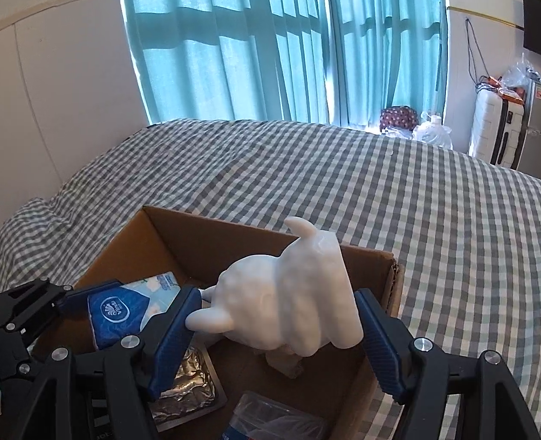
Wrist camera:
### Where in the image can you see a grey-and-white checked cover?
[469, 233]

### Give a pixel on the silver foil pouch, and its distance along the optical axis in cm.
[188, 386], 16 cm

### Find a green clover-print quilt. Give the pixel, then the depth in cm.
I don't see any green clover-print quilt in this image.

